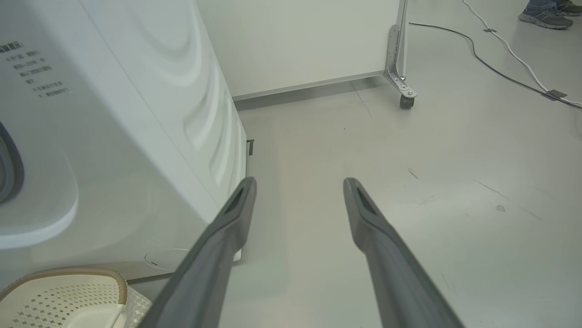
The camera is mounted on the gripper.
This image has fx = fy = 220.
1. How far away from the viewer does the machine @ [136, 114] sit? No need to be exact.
9 in.
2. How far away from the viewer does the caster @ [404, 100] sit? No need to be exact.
30 in.
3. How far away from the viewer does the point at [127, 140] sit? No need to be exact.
9 in.
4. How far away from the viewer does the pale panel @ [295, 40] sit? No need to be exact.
29 in.
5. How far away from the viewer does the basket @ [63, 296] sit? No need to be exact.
17 in.
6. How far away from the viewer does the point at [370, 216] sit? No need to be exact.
3 in.
